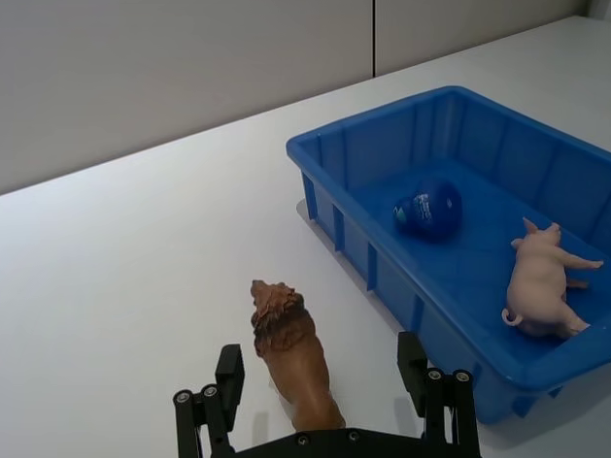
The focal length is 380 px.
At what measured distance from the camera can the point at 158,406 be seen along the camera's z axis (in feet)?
0.761

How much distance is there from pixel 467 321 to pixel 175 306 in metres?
0.206

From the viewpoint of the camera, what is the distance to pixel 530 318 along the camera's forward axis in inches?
8.67

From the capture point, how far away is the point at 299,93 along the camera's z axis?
53.3cm

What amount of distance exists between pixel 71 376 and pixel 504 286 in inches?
11.70

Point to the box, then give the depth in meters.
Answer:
(330, 180), 0.258 meters

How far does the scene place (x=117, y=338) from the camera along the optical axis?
27.0 centimetres

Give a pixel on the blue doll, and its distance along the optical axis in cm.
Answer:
[427,210], 28.0 cm

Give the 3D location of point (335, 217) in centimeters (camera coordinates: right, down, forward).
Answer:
(2.2, -0.8, 27.5)

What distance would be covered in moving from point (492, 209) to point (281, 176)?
0.202 m

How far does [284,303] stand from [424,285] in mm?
70

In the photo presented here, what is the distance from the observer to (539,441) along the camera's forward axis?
198mm

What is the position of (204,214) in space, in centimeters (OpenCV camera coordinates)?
(-9.5, -1.3, 36.2)

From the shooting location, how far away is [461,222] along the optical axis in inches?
12.39

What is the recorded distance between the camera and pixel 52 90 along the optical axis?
0.400 meters

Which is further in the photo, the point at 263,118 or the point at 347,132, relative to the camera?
the point at 263,118

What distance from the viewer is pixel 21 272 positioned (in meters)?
0.324

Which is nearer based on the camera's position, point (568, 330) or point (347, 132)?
point (568, 330)

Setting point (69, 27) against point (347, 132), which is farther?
point (69, 27)
